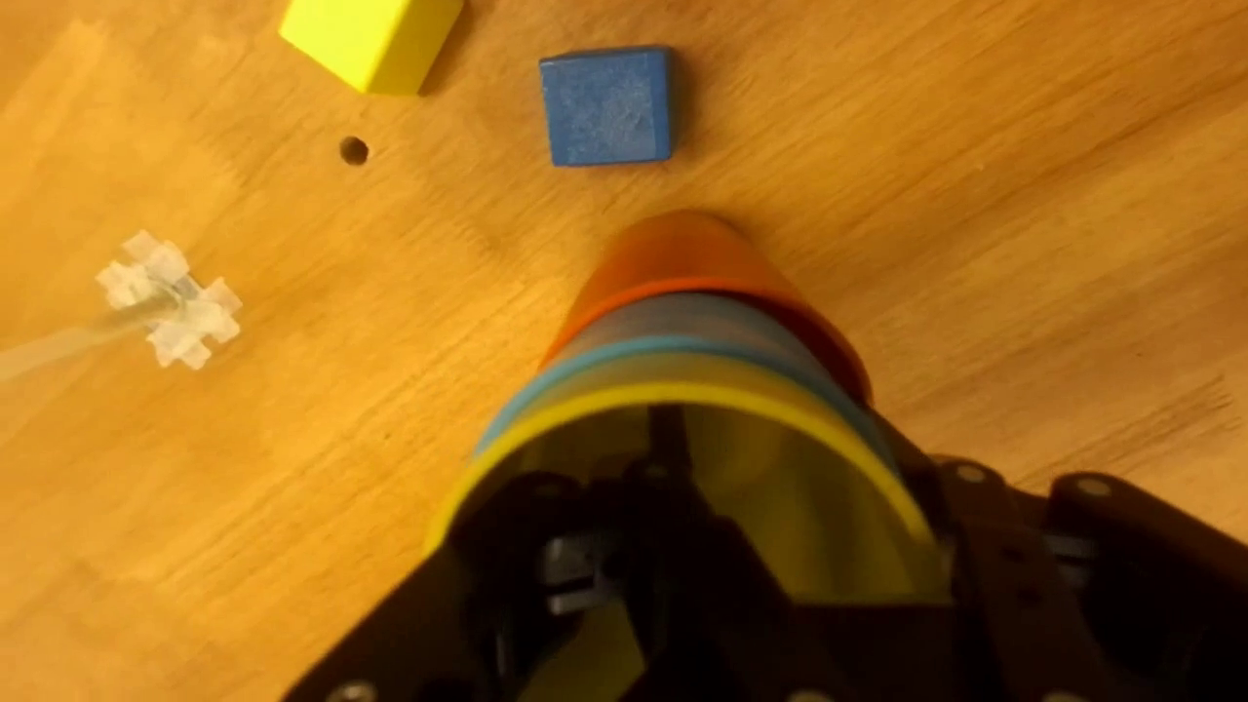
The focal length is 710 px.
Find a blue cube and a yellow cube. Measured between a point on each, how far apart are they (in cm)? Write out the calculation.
Blue cube: at (608, 106), depth ≈ 19.3 cm
Yellow cube: at (376, 40), depth ≈ 19.4 cm
Offset in the image plane ≈ 6.6 cm
Depth offset = 19.4 - 19.3 = 0.1 cm
Straight-line distance = √(offset in the image plane² + depth offset²) = √(6.6² + 0.1²) = 6.6 cm
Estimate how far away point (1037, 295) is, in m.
0.23
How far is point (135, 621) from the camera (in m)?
0.35
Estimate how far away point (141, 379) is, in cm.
28.6
